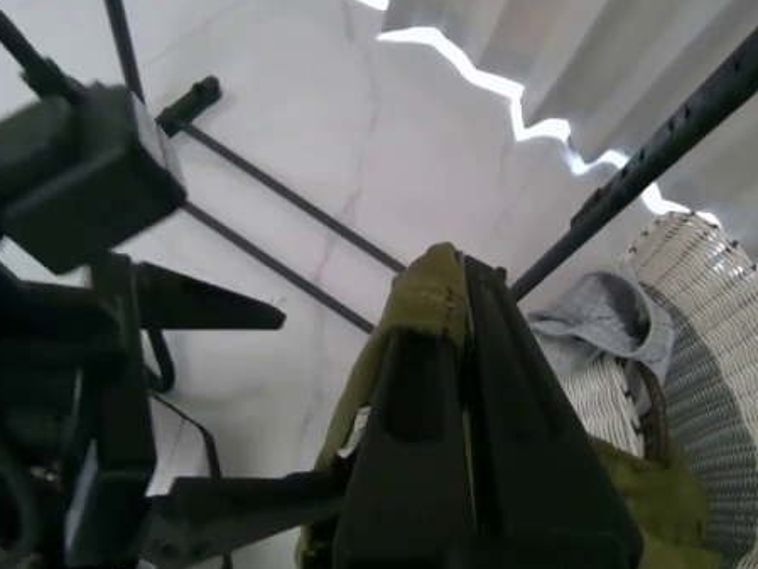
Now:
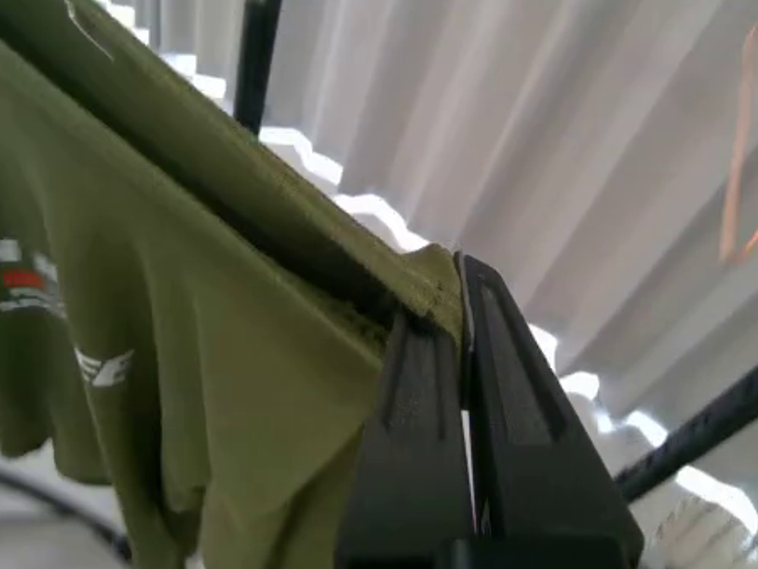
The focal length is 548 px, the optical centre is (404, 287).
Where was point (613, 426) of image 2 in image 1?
[587, 166]
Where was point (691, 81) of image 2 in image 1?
out of view
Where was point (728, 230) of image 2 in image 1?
out of view
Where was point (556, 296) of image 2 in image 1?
[516, 33]
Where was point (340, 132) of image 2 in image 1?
out of view
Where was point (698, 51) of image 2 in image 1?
out of view
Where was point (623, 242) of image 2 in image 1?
out of view
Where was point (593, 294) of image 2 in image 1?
[557, 23]
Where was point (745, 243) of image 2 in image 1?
out of view
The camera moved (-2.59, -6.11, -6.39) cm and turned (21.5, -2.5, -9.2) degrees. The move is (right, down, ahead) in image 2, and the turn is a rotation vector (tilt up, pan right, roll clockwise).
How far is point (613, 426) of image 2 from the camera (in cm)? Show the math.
Same point in image 1: (587, 166)
Lens distortion: small
With the camera's turn undone = (587, 166) rotated by (-21.5, 2.5, 9.2) degrees = (614, 407)
Shift in y = 407 - 426 = -19 px
Pixels from centre = 407 - 287 = 120 px
Depth = (focal length × move down - pixels from centre × move ahead) / shift = (548 × (-6.11) - 120 × (-6.39)) / (-19) = (-3348.28 - (-766.8)) / (-19) = -2581.48 / (-19) = 135.9 cm
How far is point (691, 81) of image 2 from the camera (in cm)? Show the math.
Same point in image 1: out of view, so can't triangulate
Depth ≈ 101.4 cm
